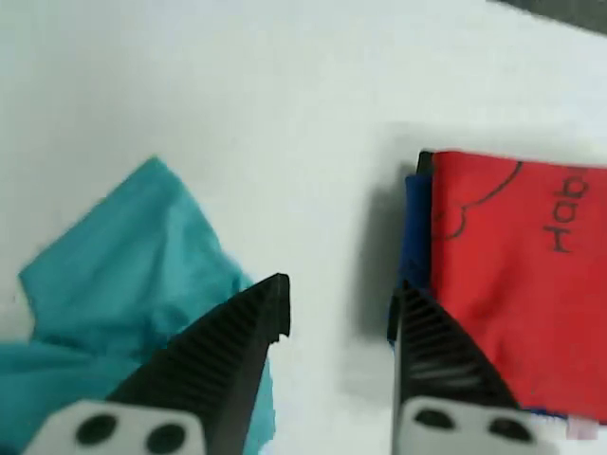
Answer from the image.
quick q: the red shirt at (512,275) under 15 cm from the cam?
no
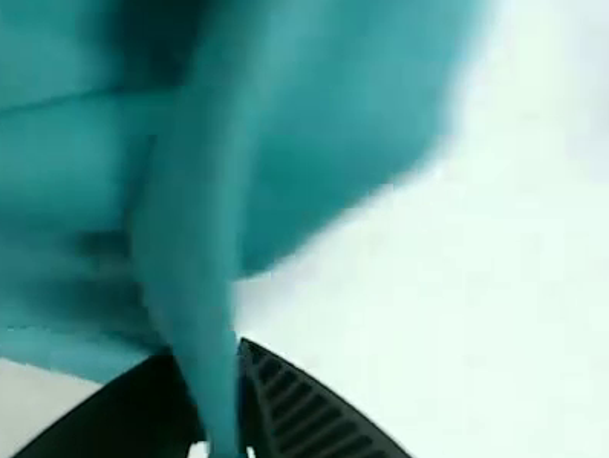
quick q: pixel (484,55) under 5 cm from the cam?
no
